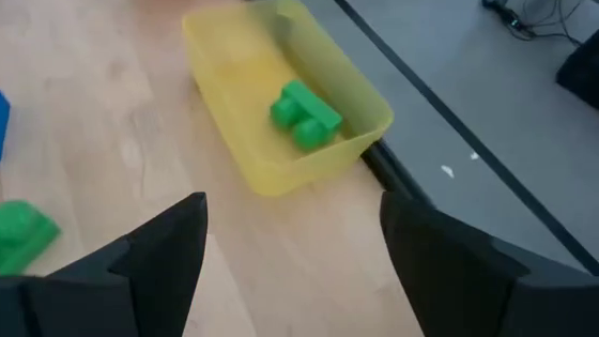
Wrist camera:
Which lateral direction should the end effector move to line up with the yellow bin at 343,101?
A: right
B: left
A
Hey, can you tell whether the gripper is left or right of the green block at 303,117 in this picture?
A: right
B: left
B
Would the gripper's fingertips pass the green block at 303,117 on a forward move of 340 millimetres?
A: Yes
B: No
A
